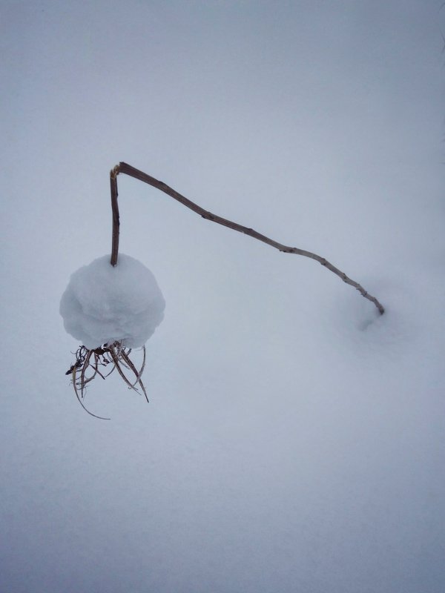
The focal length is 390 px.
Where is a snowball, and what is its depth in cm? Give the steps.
Pixel: (112, 303)
Opposite edges: (60, 309), (163, 297)
Apparent span = sqrt((163 - 60)^2 + (309 - 297)^2) = 104 px
True span ≈ 8.5 cm
Distance = focal length * true span / apparent span = 390 * 8.5 / 104 = 31.9 cm
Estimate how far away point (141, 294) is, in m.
0.309
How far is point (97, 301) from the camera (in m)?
0.305
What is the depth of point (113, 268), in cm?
29.9
